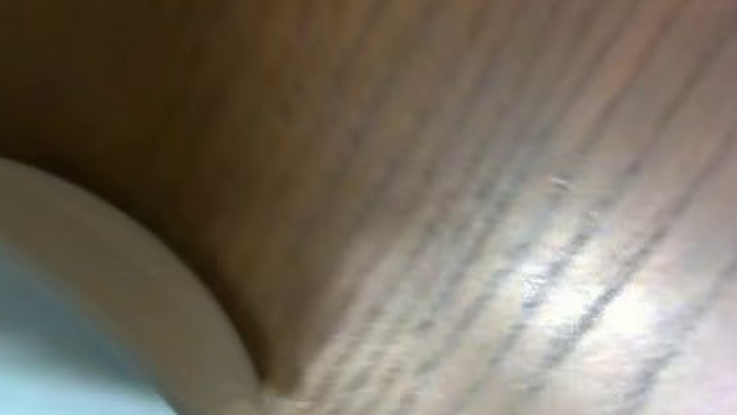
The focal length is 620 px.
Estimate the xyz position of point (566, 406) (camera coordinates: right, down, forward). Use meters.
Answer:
(0.033, 0.034, 0.109)

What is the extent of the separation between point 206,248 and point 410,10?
4.4 centimetres

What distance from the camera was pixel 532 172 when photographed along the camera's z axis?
93mm

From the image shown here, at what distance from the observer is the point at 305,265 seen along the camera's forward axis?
0.308ft

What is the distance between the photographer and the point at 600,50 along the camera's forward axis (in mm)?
88

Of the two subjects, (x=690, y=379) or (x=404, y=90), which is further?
(x=690, y=379)

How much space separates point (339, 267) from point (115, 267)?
3.3 centimetres

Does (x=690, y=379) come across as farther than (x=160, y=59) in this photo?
Yes

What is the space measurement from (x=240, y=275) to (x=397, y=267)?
0.024 m

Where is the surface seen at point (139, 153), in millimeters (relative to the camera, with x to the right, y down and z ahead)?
(-32, -8, 85)

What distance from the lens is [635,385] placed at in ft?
0.357

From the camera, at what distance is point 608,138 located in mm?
93

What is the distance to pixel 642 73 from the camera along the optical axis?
9.0 centimetres

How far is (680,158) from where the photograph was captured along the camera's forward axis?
3.75 inches

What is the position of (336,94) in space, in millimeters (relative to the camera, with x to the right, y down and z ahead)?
(-5, -15, 86)

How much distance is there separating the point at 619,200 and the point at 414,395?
44mm

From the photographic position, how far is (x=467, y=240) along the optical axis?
96 millimetres

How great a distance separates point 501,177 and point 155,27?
0.052 metres

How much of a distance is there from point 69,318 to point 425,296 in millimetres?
56

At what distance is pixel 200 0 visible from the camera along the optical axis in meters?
0.079
